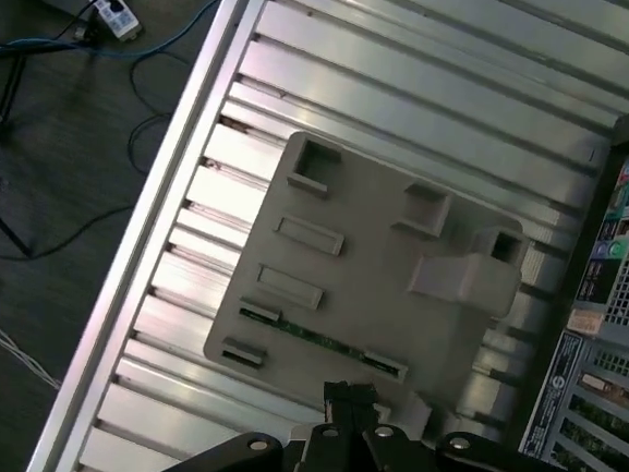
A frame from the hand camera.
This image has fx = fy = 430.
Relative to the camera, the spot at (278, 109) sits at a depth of 38 cm.
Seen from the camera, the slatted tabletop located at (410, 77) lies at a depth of 38 cm.
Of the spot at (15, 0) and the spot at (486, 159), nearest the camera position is the spot at (486, 159).
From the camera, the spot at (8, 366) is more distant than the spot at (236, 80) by 80 cm.
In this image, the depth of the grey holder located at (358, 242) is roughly 36 cm.
